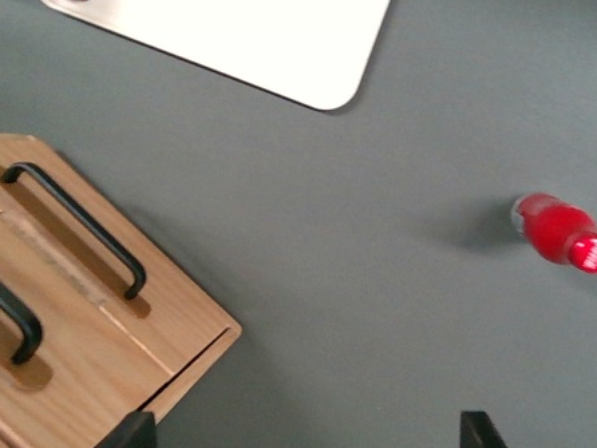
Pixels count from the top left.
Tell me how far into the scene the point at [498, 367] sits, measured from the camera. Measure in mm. About 568 millimeters.
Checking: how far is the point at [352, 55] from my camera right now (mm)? About 546 millimeters.
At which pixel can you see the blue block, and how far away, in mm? No blue block visible.
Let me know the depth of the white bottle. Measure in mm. No white bottle visible.
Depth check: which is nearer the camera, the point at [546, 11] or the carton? Can't see any carton.
